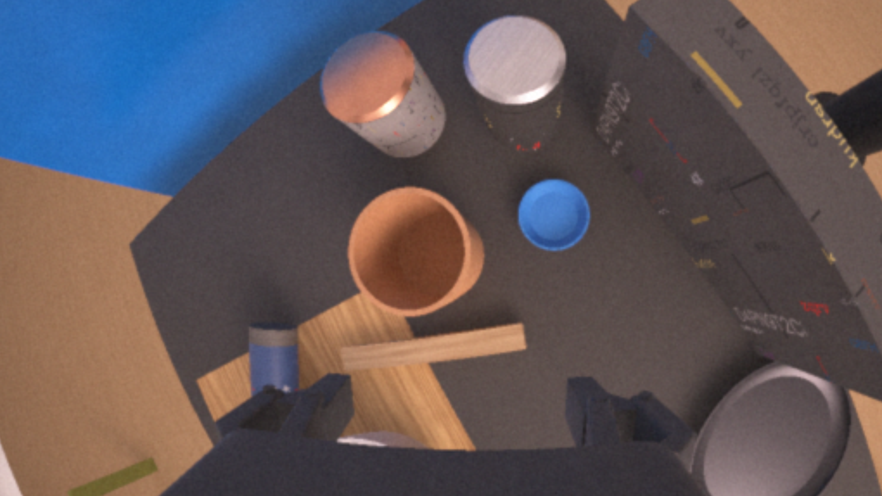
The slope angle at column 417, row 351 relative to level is 0 degrees.
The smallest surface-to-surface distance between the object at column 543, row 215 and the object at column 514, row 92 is 3.1 centimeters.
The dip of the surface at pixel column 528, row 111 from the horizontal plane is 90 degrees.
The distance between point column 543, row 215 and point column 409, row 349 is 16.4 centimeters.
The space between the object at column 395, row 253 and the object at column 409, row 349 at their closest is 2.8 centimeters.
